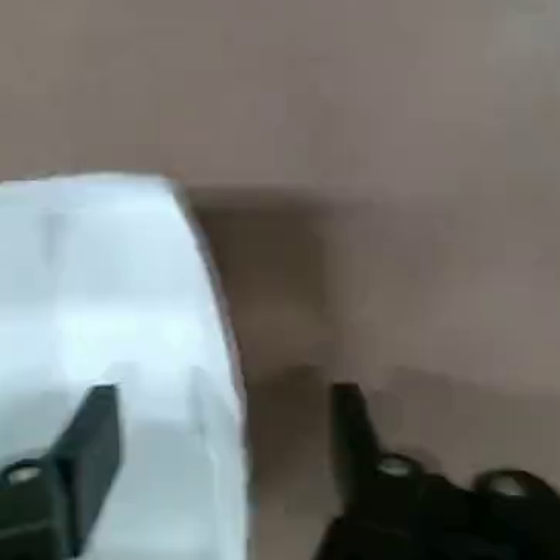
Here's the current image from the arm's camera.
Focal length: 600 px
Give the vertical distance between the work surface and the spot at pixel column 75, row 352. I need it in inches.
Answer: 0.7 inches
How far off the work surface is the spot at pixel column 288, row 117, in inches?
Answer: 0.0 inches
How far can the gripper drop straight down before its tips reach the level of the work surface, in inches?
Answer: 0.8 inches
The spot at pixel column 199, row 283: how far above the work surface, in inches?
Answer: 0.7 inches
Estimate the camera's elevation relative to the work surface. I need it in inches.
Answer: 6.6 inches
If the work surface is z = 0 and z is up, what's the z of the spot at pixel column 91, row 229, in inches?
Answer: 0.8 inches
